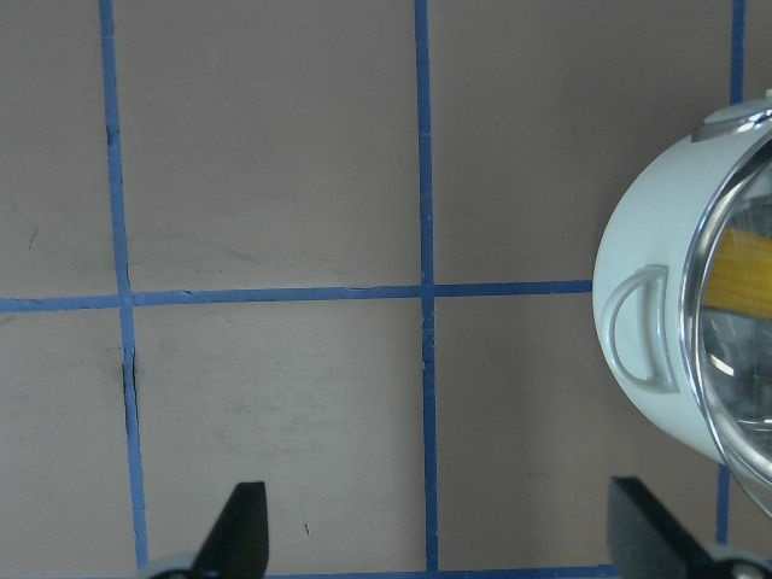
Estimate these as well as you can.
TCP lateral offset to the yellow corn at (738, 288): right by 8.2 in
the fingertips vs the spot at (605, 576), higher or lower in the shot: higher
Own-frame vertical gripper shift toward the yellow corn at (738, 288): up
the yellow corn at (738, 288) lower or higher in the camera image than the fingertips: higher
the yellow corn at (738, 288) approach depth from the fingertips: 7.7 in
